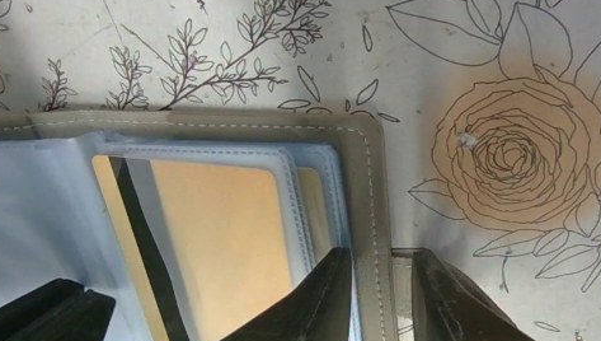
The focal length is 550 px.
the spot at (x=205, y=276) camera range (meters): 0.168
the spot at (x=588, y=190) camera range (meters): 0.121
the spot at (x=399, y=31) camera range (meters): 0.122
